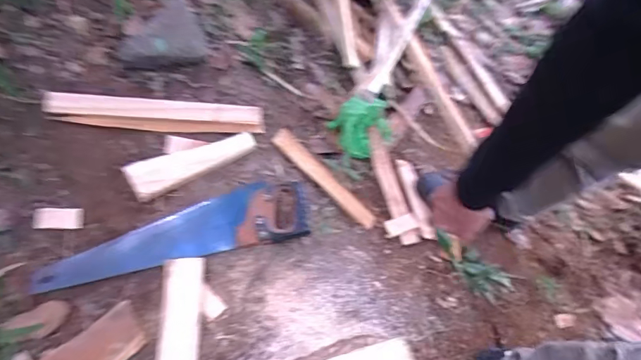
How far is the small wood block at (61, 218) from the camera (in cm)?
81.4
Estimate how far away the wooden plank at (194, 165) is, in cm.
84.9
